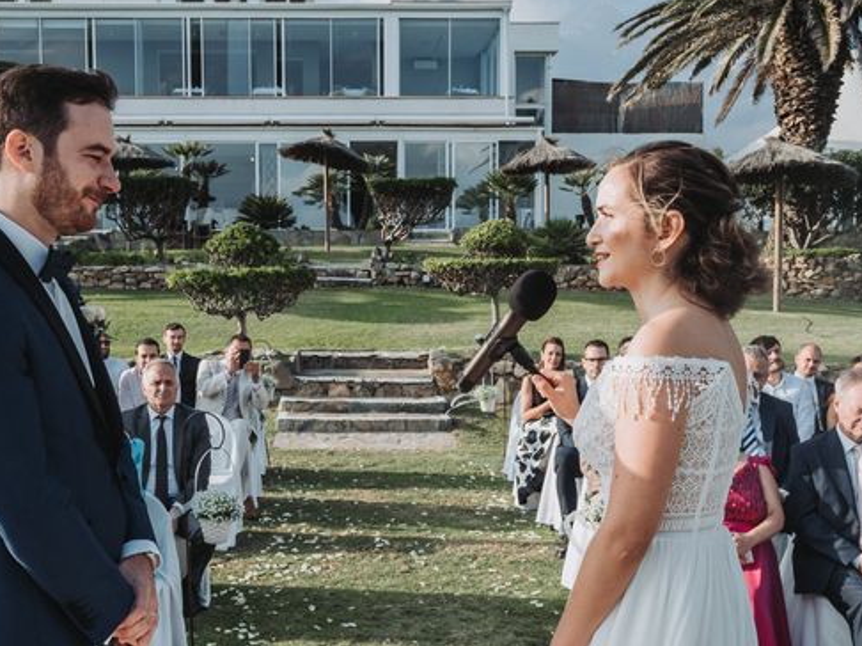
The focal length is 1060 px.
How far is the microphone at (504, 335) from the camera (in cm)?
277.1
